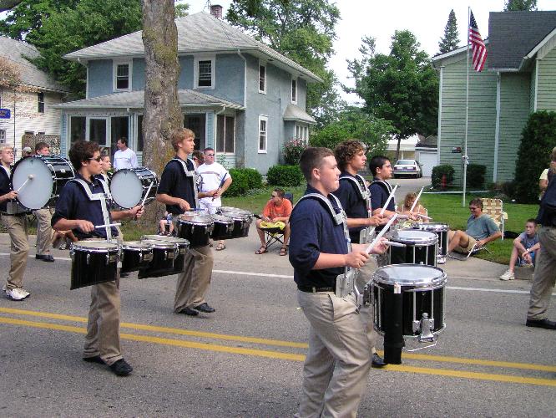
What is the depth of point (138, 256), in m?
5.97
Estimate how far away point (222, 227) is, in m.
7.74
